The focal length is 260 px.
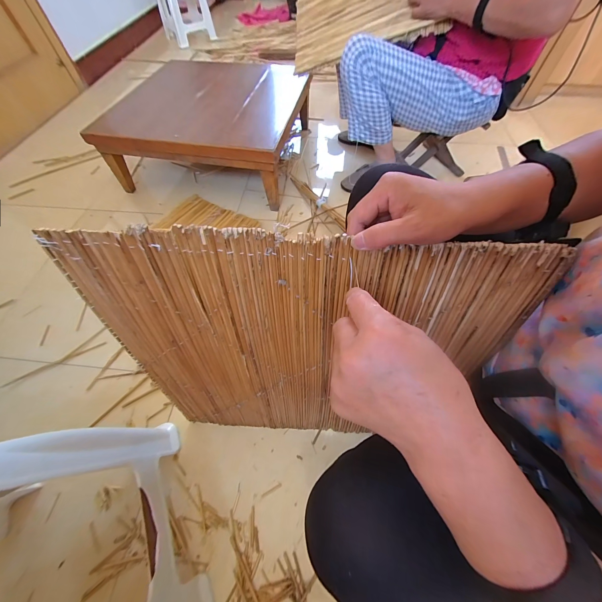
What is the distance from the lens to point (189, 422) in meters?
0.616

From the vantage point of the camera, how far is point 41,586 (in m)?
0.488

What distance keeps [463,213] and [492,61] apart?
880 millimetres

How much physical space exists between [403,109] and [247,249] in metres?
0.895

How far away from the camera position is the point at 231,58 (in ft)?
5.631

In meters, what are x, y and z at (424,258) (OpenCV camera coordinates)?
(0.117, -0.040, 0.250)

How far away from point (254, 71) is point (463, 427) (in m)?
1.422

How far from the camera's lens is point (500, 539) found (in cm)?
15.0

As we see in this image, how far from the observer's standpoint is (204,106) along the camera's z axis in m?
0.920

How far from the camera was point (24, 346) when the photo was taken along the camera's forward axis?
2.364 feet

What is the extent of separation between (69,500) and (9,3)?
72.49 inches

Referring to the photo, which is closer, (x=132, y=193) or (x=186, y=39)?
(x=132, y=193)

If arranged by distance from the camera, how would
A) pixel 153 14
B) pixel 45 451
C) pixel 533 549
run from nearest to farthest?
1. pixel 533 549
2. pixel 45 451
3. pixel 153 14

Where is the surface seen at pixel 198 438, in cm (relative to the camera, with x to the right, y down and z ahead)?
(-23.4, 31.3, 60.0)

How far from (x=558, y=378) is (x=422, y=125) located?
92.4cm

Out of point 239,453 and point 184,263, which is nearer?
point 184,263

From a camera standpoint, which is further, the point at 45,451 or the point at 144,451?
the point at 144,451

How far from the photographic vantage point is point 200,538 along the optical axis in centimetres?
51.7

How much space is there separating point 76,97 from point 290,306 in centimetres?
192.5

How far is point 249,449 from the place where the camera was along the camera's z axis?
1.932ft

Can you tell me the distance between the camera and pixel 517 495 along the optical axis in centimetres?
15.0

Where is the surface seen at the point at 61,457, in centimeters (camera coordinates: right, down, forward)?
(-31.2, 20.5, 34.4)

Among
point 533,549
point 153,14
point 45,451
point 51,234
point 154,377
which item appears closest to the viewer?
point 533,549
